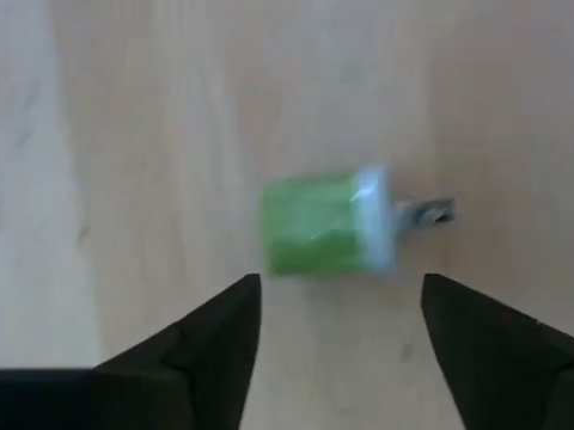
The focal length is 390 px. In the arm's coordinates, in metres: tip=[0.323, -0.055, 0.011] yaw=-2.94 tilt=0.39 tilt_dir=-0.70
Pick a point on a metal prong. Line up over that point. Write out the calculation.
Metal prong: pixel (432, 213)
Going straight down, the gripper lands at: (348, 276)
Gap right in the picture: about 0.026 m
Gap up in the picture: about 0.020 m
Picture right, in the arm's axes = (cos(yaw), sin(yaw)) = (cos(-2.94), sin(-2.94)) = (-0.980, -0.200)
Picture up, in the arm's axes = (-sin(yaw), cos(yaw)) = (0.200, -0.980)
Move = gap right * picture right + gap up * picture up = 0.026 * (-0.980, -0.200) + 0.020 * (0.200, -0.980) = (-0.021, -0.025) m
Goal = tip + move = (0.323, -0.055) + (-0.021, -0.025) = (0.302, -0.080) m
Length of the move = sqrt((-0.021)^2 + (-0.025)^2) = 0.033 m
Lined up to begin with (within 0.02 m)? 0.033 >= 0.02, so no
